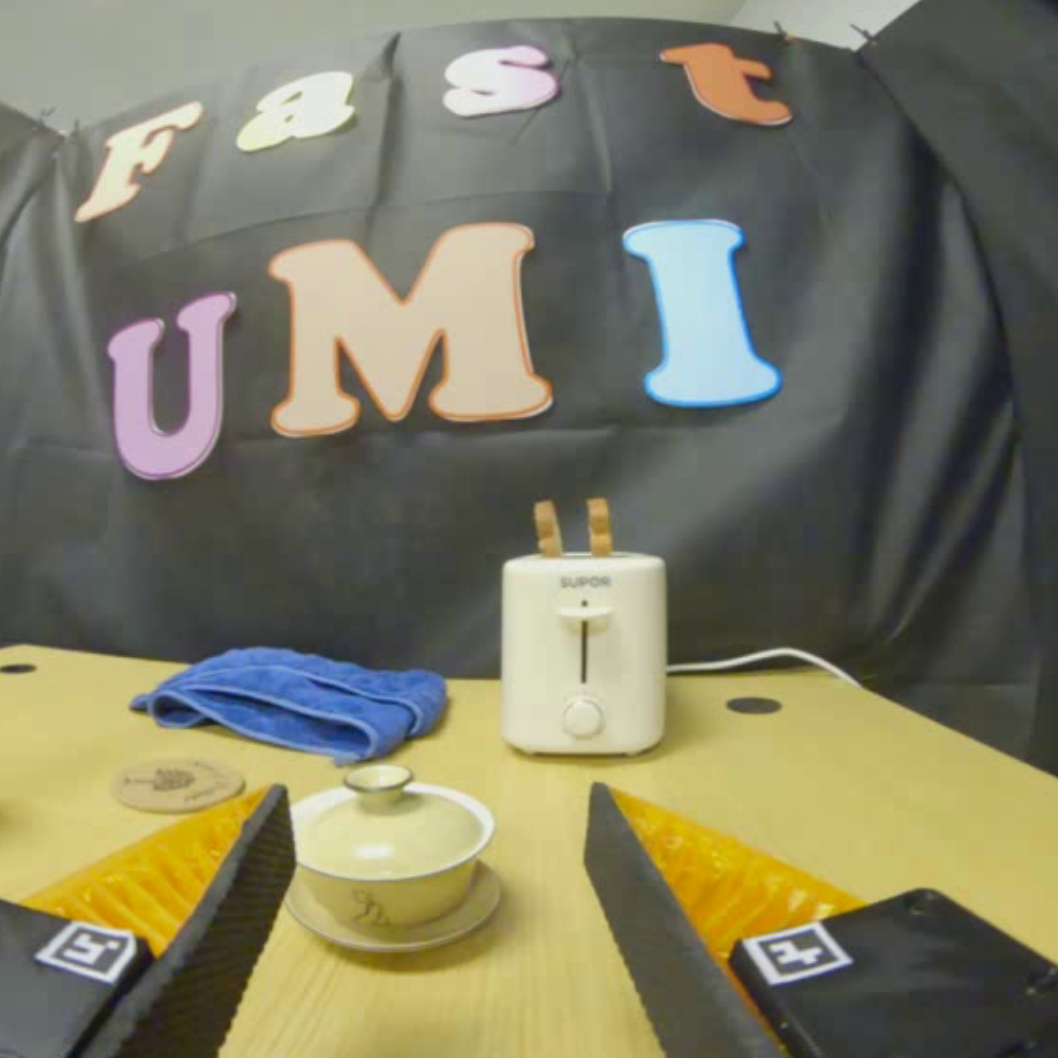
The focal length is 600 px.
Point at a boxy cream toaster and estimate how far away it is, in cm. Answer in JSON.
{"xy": [584, 597], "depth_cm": 42.9}
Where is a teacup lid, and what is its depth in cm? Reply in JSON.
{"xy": [401, 828], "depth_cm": 20.8}
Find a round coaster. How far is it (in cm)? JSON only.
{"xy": [165, 786], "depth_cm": 34.8}
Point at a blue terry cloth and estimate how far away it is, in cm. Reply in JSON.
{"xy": [299, 701], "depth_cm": 47.8}
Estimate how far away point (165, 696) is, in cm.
49.0
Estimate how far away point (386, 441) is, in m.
0.754
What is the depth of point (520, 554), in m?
0.728
